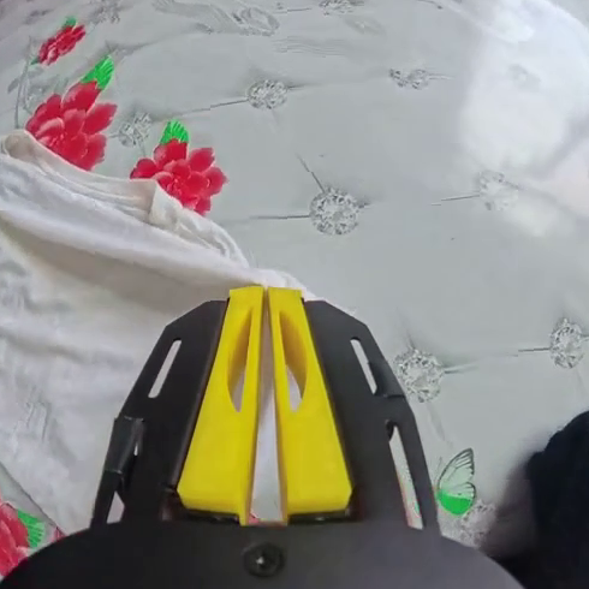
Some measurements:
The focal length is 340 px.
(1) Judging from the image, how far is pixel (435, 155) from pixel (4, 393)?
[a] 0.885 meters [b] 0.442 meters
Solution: b
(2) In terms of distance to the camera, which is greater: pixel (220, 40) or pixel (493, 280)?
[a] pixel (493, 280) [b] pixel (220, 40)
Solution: b
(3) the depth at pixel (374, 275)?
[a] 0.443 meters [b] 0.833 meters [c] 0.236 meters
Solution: c
